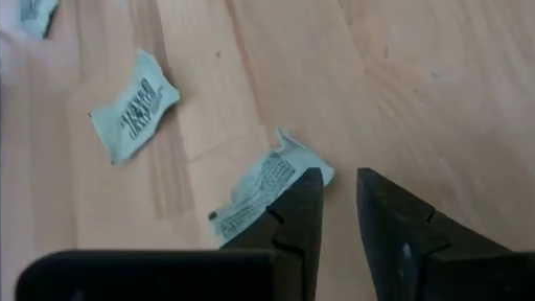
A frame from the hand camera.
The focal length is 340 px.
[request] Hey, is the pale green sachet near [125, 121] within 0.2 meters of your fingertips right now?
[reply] yes
